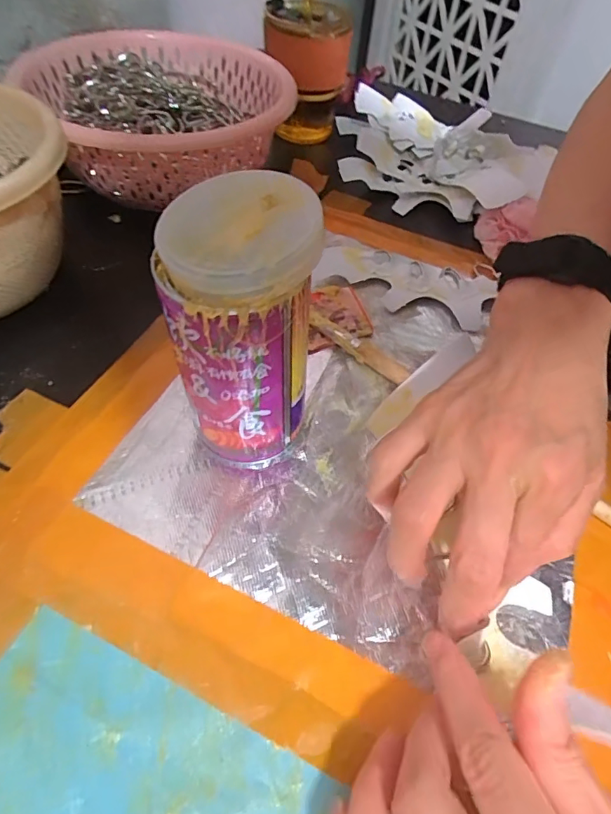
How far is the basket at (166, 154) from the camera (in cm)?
44.7
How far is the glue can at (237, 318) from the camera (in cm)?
23.8
